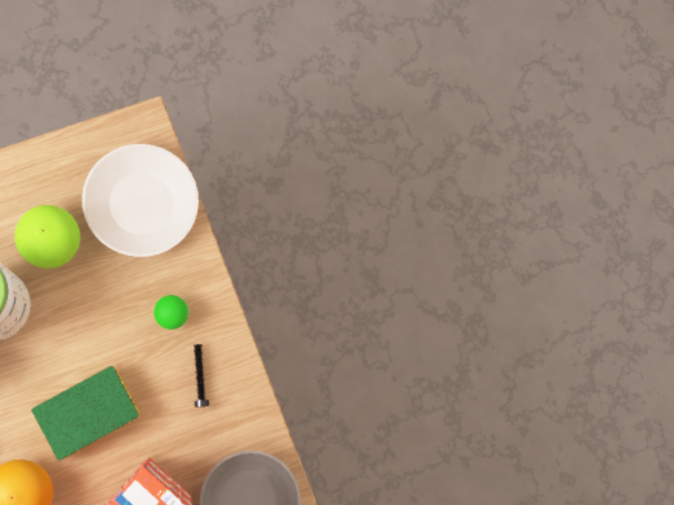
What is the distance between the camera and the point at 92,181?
1.079m

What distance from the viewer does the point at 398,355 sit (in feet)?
5.955

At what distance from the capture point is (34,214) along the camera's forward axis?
3.337ft

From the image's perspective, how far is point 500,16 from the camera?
198.3cm

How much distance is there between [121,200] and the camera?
1098 mm

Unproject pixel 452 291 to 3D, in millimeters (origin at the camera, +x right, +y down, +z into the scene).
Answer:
(239, 81, 1858)

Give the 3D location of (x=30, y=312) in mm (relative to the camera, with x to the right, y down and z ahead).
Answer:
(-375, 73, 1059)

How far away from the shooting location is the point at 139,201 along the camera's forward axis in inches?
43.37

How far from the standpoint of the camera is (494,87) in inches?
76.84

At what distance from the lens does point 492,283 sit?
187.7 cm

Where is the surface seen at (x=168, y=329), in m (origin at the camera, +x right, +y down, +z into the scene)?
(-0.205, 0.093, 1.061)

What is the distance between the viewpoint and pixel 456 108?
192.8 cm
